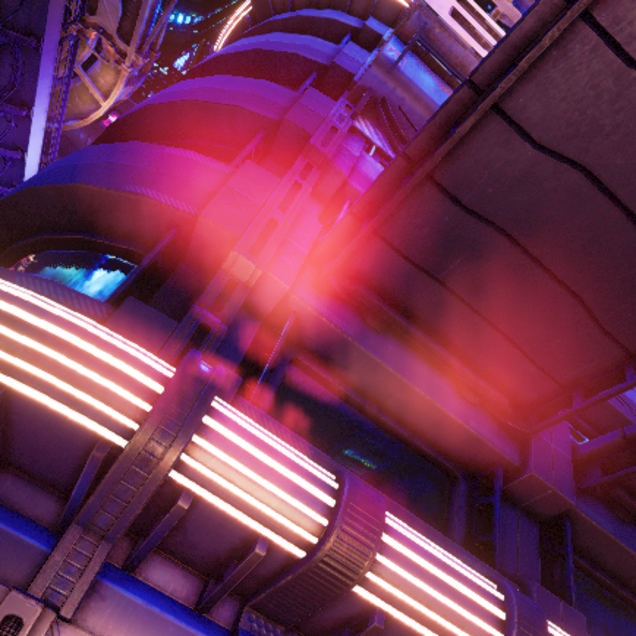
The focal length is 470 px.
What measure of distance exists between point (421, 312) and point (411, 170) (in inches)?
73.7

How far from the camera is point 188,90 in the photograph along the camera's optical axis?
27.2 ft

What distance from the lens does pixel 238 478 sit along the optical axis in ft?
10.4

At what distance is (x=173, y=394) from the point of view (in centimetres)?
308

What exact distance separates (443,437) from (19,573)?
532 centimetres

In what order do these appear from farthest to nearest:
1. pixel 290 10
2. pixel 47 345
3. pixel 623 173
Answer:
pixel 290 10 > pixel 623 173 > pixel 47 345

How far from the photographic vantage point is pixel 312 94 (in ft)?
27.7

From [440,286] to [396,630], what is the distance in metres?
3.97

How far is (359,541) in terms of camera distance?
3341mm

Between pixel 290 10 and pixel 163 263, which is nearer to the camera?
pixel 163 263

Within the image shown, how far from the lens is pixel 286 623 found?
357cm

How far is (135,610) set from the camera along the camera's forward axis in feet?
9.77

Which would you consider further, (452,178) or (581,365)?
(581,365)

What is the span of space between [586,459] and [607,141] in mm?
4627

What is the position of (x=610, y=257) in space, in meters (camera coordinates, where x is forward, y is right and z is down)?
(5.55, 3.06, -0.59)

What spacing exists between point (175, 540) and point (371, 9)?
44.9ft

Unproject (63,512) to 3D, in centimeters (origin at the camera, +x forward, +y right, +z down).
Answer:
(300, -181, 138)

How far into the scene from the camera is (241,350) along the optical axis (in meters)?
5.38

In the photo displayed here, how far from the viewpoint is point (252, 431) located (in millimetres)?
3399

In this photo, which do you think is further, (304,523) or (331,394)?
(331,394)

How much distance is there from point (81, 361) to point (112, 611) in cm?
176

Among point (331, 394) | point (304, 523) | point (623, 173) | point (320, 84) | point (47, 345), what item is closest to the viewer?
point (47, 345)

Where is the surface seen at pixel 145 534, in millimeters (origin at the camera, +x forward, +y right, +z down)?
(3294, -1324, 1662)
